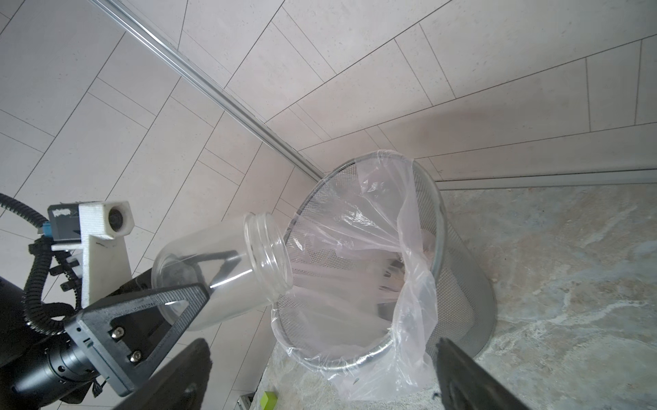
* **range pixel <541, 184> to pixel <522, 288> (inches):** 7.1
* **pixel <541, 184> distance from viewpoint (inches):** 16.1
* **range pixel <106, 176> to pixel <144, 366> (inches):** 21.2
